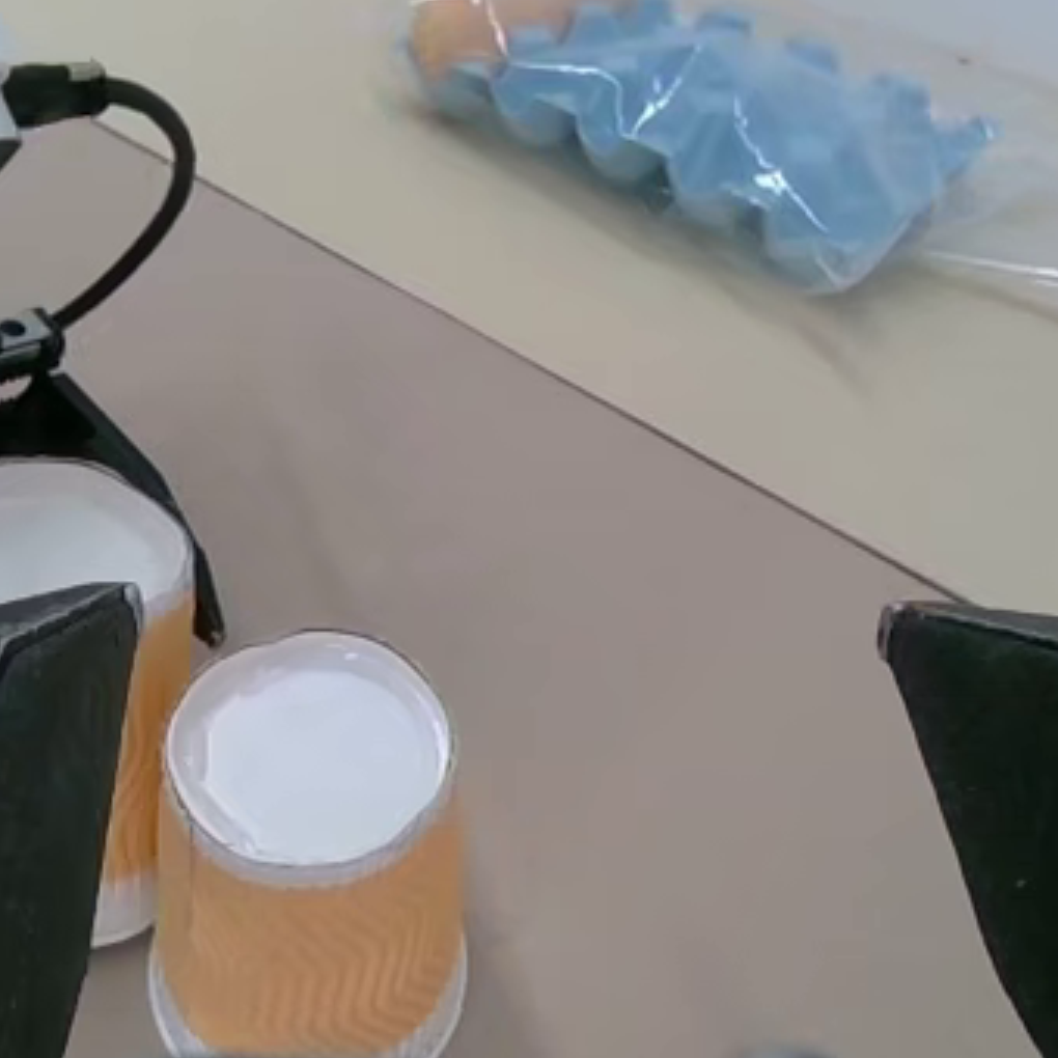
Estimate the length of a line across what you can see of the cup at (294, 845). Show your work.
True size ≈ 5.6 cm
Endpoints: (161, 837), (463, 856)
Apparent size = √((463 − 161)² + (856 − 837)²) = 303 px
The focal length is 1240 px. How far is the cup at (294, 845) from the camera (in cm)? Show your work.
Distance = focal length × true size / apparent size = 1240 × 5.6 / 303 = 22.9 cm
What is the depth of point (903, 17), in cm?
68.0
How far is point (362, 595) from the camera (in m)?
0.354
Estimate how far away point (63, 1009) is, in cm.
8.1
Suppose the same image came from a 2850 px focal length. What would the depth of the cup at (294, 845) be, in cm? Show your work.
Distance = focal length × true size / apparent size = 2850 × 5.6 / 303 = 52.7 cm
